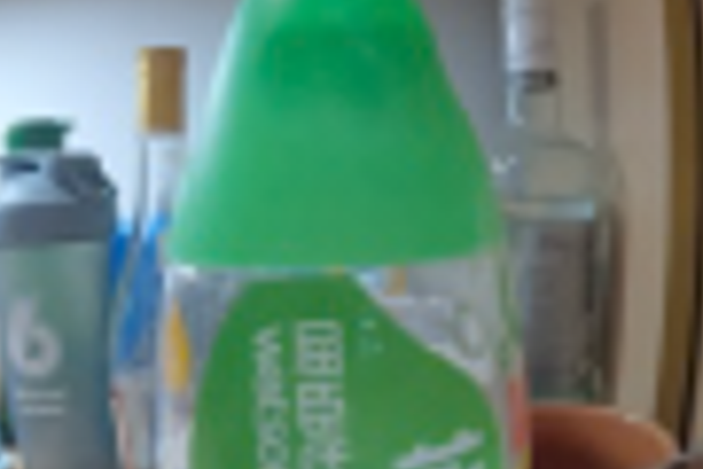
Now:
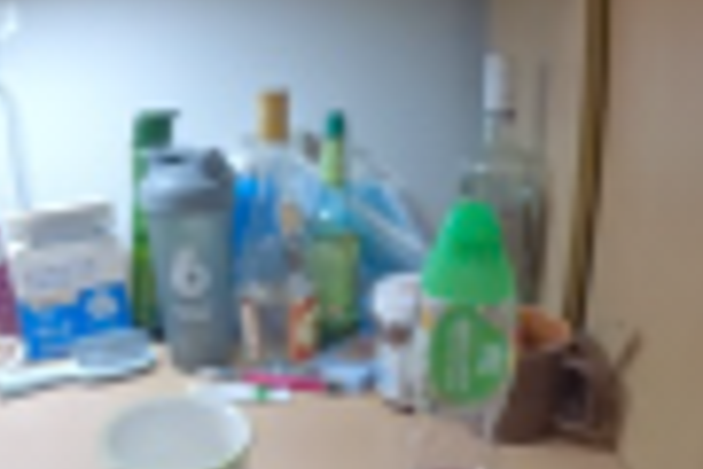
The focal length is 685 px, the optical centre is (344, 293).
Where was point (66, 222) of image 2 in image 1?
out of view
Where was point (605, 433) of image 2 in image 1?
out of view
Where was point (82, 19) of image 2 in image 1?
[7, 38]
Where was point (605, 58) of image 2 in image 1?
out of view
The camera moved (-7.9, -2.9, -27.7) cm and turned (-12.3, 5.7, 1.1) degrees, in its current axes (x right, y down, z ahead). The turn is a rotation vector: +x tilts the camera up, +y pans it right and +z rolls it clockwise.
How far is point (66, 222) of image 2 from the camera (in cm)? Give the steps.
Match in image 1: out of view, so can't triangulate
Depth ≈ 66.5 cm
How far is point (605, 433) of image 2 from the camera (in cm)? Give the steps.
Match in image 1: out of view, so can't triangulate
Depth ≈ 56.1 cm
